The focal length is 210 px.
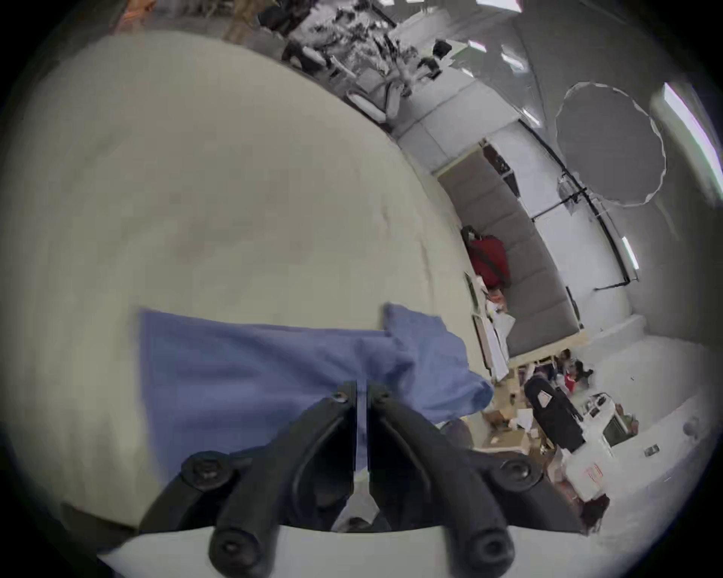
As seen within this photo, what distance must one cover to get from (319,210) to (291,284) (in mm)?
128

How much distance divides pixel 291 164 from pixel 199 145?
14.0cm

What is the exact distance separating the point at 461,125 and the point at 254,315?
3.282 m

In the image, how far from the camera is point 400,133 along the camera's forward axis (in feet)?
9.208

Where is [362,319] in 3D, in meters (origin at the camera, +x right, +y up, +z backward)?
(0.000, -0.036, -0.254)

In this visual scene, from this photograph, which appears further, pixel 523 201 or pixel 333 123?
pixel 523 201

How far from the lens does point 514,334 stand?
800mm

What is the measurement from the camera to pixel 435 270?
0.495 meters

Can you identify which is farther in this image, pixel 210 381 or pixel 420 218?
pixel 420 218

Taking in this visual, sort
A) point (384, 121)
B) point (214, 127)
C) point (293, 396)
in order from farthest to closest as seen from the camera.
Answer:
1. point (384, 121)
2. point (214, 127)
3. point (293, 396)

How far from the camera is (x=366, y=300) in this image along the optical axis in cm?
27.3

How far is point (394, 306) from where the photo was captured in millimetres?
306

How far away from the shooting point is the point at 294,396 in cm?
15.7

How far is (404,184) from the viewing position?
62.8 centimetres

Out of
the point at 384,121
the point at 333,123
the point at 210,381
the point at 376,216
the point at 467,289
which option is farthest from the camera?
the point at 384,121

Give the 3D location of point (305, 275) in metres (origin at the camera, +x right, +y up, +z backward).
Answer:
(-0.059, 0.015, -0.220)

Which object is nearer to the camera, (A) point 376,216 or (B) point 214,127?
(B) point 214,127

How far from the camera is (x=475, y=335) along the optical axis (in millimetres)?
542

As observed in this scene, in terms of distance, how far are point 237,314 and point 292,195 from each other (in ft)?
0.566

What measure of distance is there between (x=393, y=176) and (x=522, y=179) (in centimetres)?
512.3

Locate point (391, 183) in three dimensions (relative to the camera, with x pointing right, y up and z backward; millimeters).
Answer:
(80, 289, -536)

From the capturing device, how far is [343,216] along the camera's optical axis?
0.311 metres

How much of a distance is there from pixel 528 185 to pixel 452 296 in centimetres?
516.1
